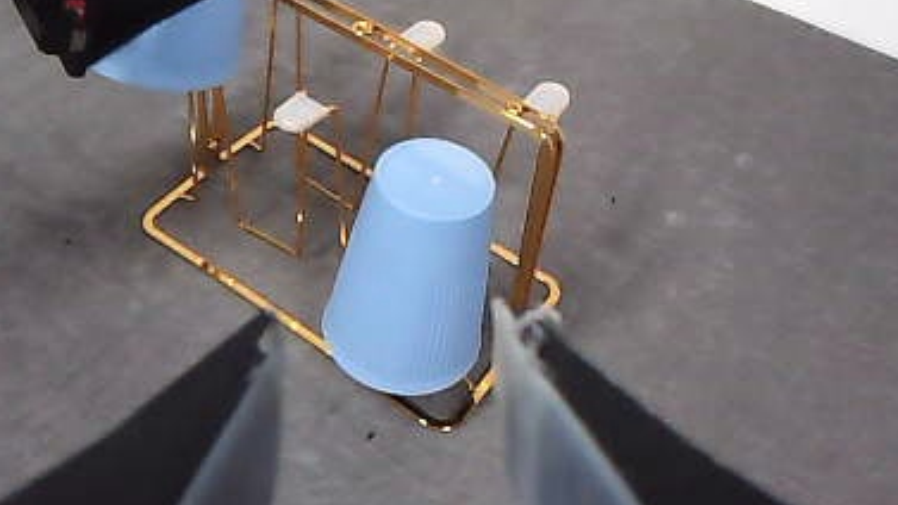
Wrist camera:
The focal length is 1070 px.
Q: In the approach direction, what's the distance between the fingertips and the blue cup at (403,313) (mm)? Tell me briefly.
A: The gripper's remaining advance to be level with the blue cup at (403,313) is 317 mm.
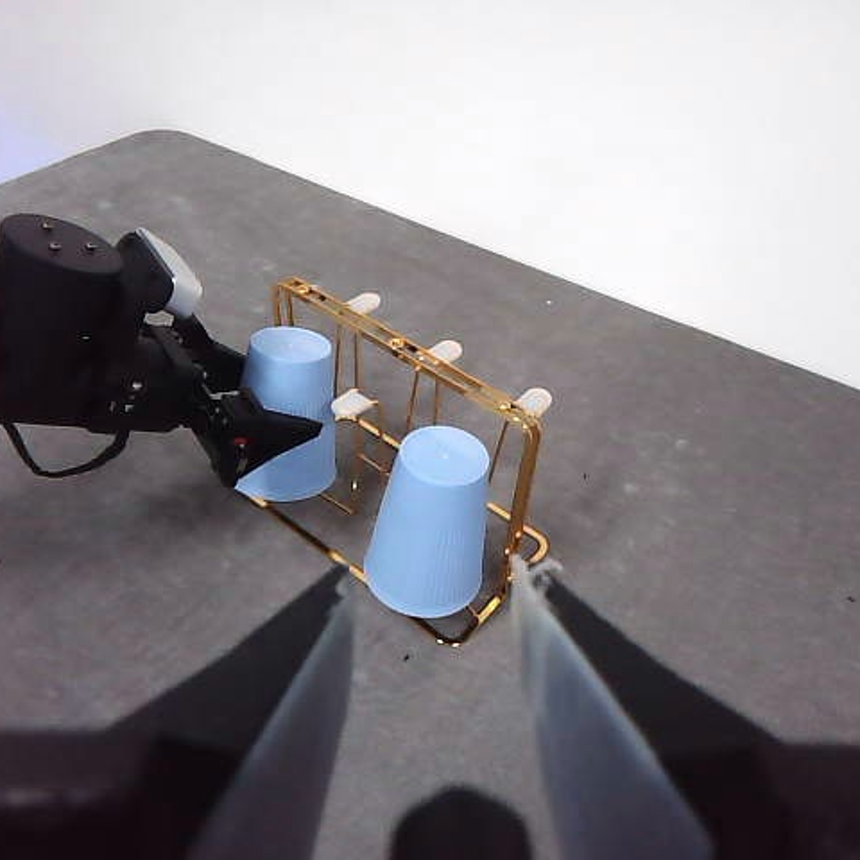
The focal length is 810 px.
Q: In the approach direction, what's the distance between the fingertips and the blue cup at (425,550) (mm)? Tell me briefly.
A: The gripper's remaining advance to be level with the blue cup at (425,550) is 314 mm.
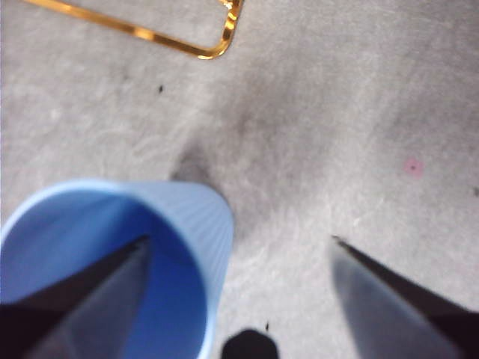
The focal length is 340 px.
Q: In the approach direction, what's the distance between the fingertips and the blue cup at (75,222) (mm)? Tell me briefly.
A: The gripper's remaining advance to be level with the blue cup at (75,222) is 26 mm.
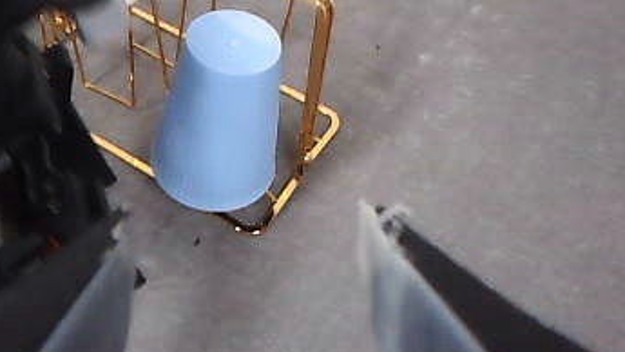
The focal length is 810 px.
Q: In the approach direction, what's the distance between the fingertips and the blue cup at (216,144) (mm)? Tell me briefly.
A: The gripper's remaining advance to be level with the blue cup at (216,144) is 313 mm.
